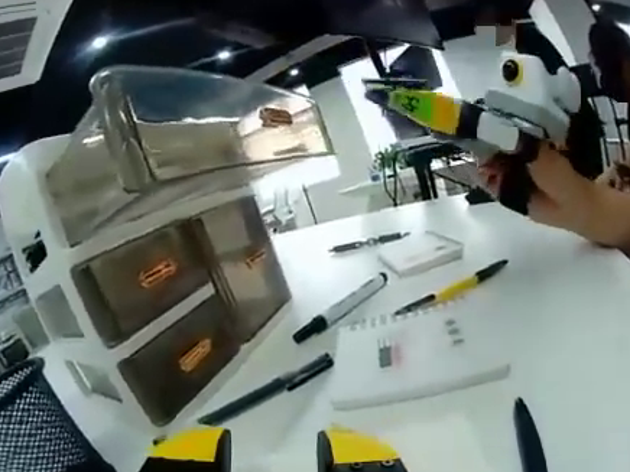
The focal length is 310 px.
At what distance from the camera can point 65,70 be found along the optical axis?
171.3 cm

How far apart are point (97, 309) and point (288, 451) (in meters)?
0.146

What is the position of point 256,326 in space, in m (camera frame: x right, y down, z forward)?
(-0.059, 0.092, 0.294)

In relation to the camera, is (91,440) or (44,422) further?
(91,440)

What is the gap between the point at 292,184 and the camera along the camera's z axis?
15.045 ft

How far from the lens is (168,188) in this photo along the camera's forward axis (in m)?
0.114

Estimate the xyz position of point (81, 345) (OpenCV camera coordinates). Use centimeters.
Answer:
(-17.4, 7.7, 16.8)

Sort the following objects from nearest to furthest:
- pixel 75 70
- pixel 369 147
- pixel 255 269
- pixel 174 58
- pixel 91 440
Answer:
pixel 91 440 → pixel 255 269 → pixel 75 70 → pixel 174 58 → pixel 369 147

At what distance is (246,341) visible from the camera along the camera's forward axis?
27.4 centimetres

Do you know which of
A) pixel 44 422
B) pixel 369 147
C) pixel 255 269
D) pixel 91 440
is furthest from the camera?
pixel 369 147

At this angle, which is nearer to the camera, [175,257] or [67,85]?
[175,257]

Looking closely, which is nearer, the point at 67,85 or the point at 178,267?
the point at 178,267

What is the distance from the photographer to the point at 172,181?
4.42 inches

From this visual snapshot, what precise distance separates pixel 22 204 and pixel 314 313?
0.956ft

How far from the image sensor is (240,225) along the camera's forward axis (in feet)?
1.024

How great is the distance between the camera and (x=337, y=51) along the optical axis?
13.182 ft

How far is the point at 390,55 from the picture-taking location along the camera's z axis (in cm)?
376.6

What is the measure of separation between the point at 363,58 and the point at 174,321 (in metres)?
4.745

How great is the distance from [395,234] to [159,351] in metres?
0.413

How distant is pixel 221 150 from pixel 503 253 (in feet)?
1.039

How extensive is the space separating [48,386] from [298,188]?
14.885ft

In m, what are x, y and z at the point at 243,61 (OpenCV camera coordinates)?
(-0.869, -2.428, 3.604)

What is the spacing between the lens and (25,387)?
0.292ft
